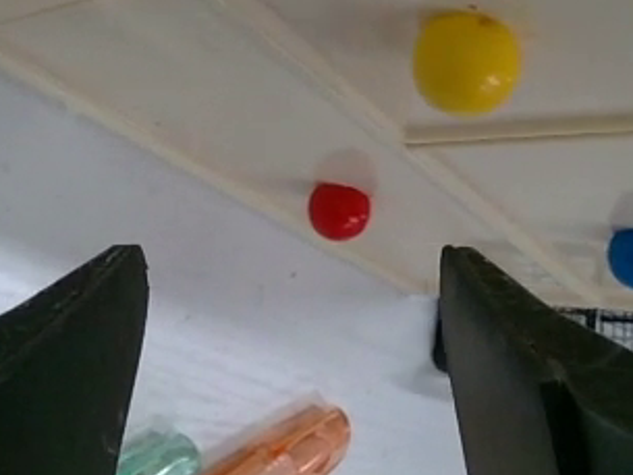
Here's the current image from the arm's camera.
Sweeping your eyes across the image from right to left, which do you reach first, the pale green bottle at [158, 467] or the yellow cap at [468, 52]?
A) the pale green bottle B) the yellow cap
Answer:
B
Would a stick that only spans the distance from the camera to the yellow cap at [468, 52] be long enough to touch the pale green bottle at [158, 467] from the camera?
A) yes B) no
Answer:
B
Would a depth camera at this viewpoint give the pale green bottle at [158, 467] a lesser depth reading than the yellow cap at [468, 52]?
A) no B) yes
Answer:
A
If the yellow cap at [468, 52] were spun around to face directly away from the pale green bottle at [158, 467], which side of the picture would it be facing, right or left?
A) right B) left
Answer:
A
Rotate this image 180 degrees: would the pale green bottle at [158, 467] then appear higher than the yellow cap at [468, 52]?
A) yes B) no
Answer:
A
